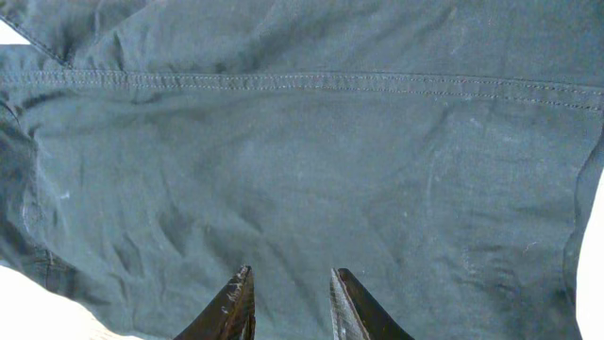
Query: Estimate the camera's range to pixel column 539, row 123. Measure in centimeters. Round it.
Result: 16 centimetres
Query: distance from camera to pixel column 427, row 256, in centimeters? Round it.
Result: 18 centimetres
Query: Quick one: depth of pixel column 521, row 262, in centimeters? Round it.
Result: 17 centimetres
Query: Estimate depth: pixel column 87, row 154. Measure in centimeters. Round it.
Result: 23 centimetres
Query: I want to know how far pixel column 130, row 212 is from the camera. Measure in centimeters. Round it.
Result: 22 centimetres
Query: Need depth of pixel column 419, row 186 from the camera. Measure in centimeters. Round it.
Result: 18 centimetres
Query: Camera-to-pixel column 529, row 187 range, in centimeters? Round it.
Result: 16 centimetres
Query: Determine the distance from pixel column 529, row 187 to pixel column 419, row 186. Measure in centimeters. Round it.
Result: 5 centimetres
